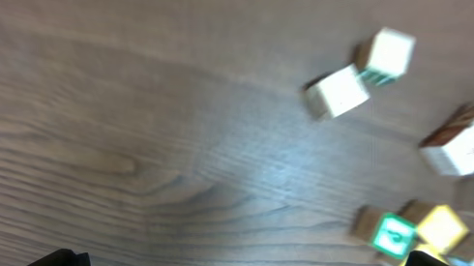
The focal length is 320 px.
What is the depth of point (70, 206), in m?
0.251
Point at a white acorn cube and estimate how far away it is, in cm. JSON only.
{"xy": [336, 94], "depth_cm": 24.6}
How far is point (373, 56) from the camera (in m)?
0.250
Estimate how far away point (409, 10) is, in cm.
28.7
